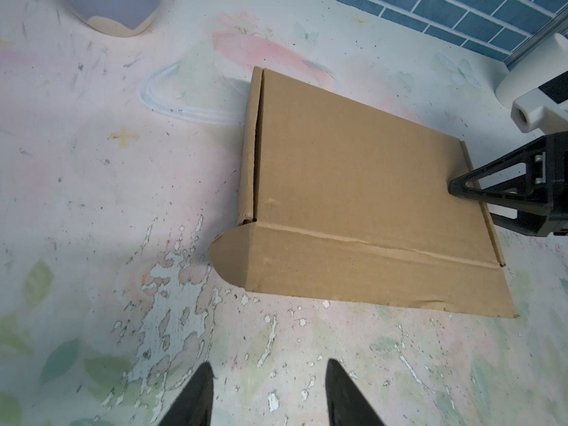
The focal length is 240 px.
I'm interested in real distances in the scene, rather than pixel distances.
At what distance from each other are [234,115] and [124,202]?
5.74 inches

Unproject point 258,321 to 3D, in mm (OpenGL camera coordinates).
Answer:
(-23, -88, -201)

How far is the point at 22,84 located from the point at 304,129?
9.91 inches

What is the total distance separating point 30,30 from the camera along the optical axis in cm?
22.2

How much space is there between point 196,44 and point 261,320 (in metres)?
0.304

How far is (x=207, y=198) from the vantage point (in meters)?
0.225

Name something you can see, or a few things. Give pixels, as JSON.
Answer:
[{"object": "rounded ear", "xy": [230, 258]}]

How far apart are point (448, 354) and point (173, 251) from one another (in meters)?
0.305

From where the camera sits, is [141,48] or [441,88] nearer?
[141,48]

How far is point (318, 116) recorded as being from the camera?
24.7 centimetres

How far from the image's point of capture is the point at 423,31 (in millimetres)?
592

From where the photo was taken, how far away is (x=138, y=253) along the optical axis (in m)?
0.186

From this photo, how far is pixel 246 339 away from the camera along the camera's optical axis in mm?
192

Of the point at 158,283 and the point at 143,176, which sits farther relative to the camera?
the point at 143,176

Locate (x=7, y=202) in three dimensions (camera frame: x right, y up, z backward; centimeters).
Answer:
(-20.7, 0.8, -16.5)

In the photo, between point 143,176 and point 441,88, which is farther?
point 441,88

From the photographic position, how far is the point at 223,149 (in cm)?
25.3

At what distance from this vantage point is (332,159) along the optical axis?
0.753 feet
